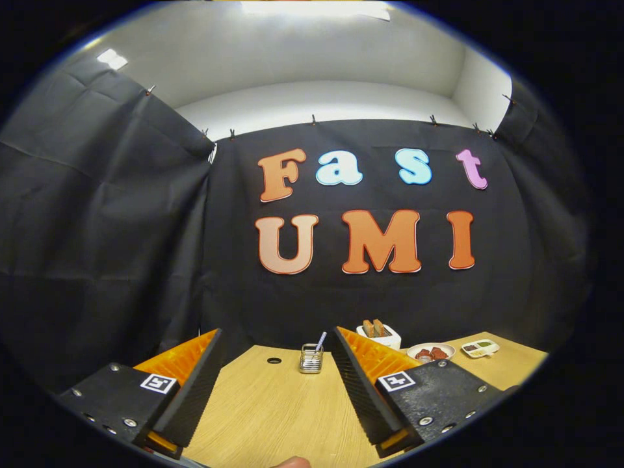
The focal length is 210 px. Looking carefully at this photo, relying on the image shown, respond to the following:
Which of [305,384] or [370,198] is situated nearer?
[305,384]

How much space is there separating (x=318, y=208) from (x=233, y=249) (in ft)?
1.54

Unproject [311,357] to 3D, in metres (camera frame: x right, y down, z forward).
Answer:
(0.015, 0.462, 0.589)

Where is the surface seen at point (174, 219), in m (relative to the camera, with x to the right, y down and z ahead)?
(-0.620, -0.084, 0.825)

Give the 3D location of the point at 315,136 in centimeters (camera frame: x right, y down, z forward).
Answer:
(4.2, -66.6, 115.7)

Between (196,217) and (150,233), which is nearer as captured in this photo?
(150,233)

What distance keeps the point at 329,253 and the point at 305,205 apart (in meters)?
0.30

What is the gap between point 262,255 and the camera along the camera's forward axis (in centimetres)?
98.0

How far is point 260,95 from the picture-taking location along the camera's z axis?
1577 mm

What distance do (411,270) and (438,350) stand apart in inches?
16.49

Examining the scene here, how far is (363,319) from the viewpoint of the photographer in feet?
2.73

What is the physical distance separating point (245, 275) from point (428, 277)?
33.82 inches

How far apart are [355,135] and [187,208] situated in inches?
41.04

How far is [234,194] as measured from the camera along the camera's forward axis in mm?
1082

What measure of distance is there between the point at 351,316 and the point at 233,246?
675 mm

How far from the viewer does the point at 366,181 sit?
3.301 ft

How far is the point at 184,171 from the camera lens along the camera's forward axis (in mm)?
946

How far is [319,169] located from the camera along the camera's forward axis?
3.509 ft

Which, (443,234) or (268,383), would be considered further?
(443,234)

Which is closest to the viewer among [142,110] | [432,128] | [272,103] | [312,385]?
[312,385]

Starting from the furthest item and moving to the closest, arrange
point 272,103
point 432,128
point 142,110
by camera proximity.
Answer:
point 272,103 > point 432,128 > point 142,110

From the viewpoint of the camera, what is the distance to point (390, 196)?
963mm

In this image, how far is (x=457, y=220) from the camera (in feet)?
2.90
